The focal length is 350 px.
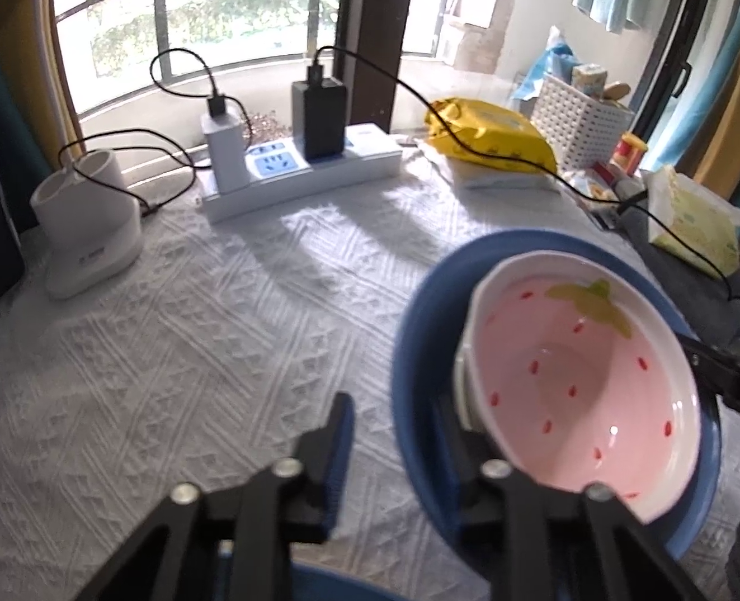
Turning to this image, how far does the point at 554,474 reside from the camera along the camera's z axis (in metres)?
0.128

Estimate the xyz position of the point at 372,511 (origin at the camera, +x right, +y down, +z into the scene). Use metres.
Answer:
(0.000, 0.102, 0.144)

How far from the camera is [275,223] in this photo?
0.257 meters

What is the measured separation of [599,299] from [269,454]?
0.183m

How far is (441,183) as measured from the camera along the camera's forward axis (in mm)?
314

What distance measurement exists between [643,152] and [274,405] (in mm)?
577

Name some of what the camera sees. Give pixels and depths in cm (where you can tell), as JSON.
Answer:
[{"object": "blue bowl", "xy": [425, 317], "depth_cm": 12.6}, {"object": "pink strawberry-pattern bowl", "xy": [571, 384], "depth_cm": 15.0}, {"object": "yellow wipes pack", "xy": [493, 132], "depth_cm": 27.1}, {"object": "white holder", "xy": [84, 222]}]

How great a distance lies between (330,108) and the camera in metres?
0.243

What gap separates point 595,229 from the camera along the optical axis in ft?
0.978

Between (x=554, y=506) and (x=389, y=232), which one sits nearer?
(x=554, y=506)

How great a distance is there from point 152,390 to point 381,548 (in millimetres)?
153

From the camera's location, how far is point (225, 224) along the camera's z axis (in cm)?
25.4

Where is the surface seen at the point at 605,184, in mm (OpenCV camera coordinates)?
(270, -141, 314)

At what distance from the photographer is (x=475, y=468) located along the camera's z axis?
0.074 meters

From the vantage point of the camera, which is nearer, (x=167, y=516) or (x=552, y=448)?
(x=167, y=516)

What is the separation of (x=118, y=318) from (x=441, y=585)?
0.839ft

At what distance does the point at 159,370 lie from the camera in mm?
176

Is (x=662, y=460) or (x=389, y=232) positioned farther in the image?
(x=389, y=232)
